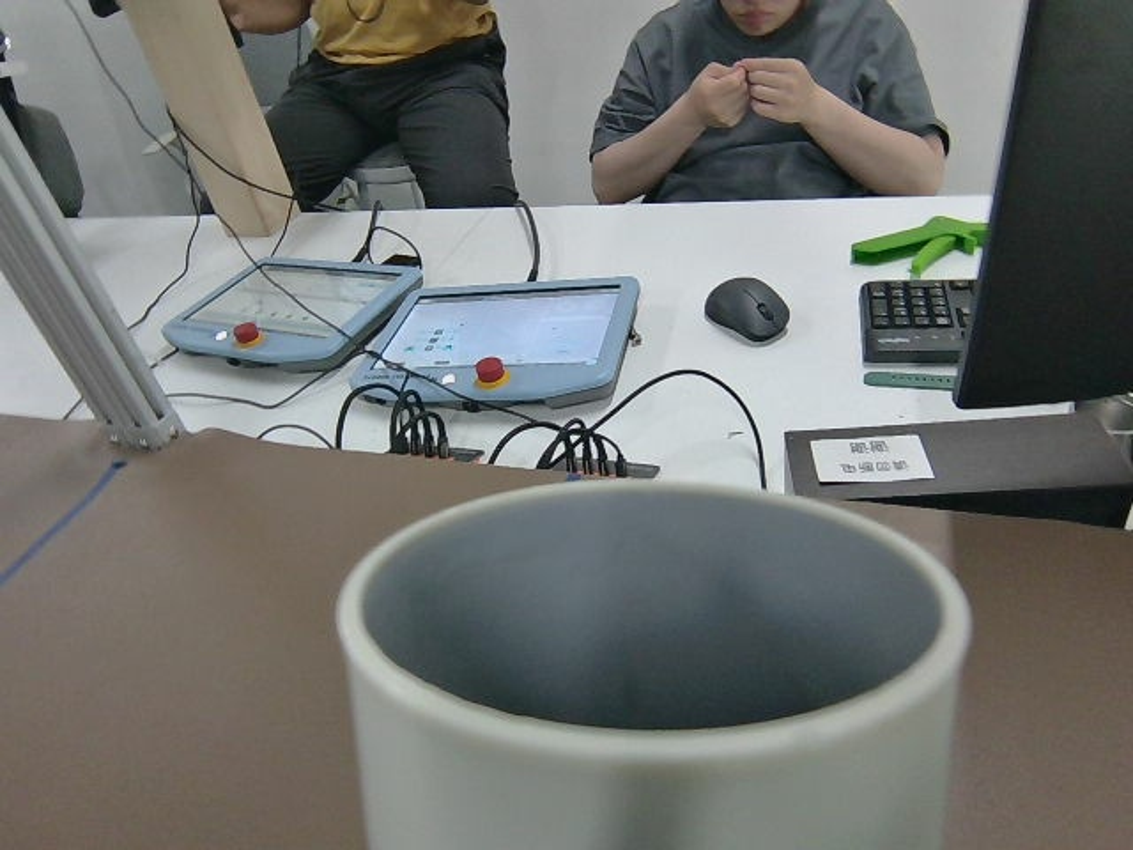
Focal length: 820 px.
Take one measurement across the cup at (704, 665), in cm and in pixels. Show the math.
Physical size ~ 7.5 cm
Endpoints: (347, 665), (960, 665)
Size in the image = 960 - 347 = 613 px
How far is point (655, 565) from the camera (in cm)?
14.5
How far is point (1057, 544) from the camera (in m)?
0.477
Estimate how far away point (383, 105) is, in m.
1.617
